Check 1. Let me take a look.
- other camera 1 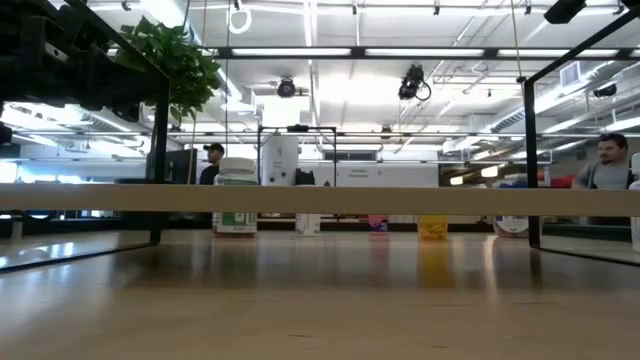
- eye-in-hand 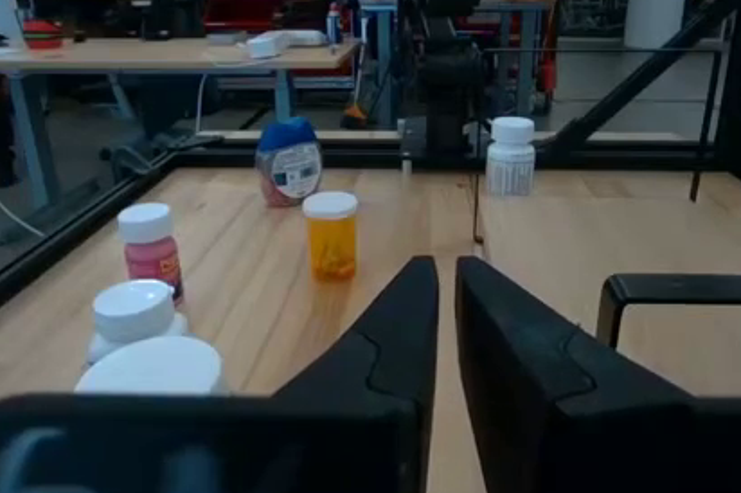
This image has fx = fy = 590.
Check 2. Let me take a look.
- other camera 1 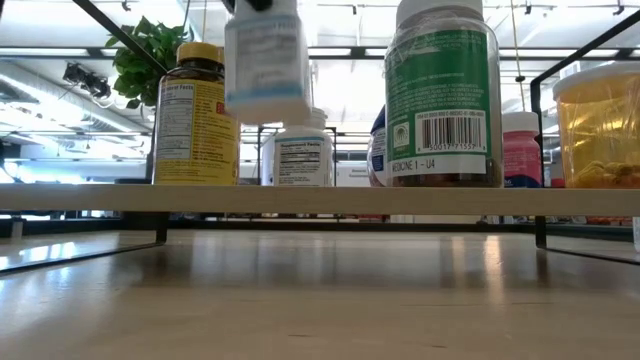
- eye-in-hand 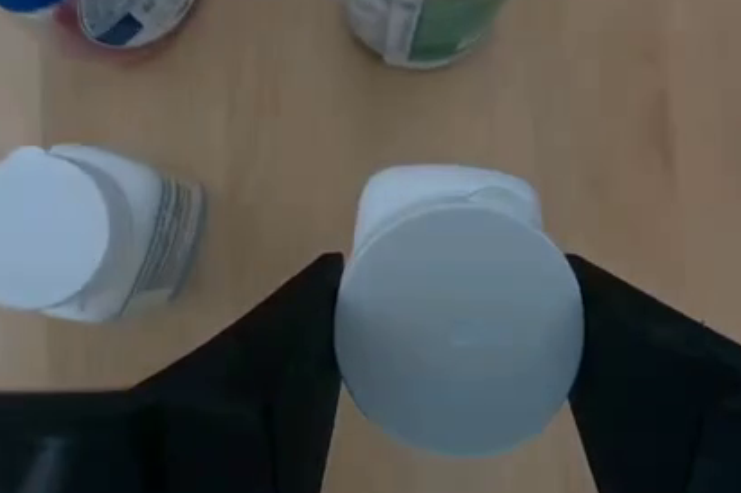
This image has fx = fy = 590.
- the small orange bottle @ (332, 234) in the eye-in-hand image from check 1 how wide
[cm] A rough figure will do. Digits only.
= 4
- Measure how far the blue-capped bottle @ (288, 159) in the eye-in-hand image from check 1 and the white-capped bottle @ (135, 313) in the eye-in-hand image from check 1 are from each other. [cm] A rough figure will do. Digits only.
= 35
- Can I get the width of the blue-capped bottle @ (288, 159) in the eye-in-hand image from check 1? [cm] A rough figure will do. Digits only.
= 7
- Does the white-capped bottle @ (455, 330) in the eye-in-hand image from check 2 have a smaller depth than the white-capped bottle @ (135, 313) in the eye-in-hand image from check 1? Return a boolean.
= true
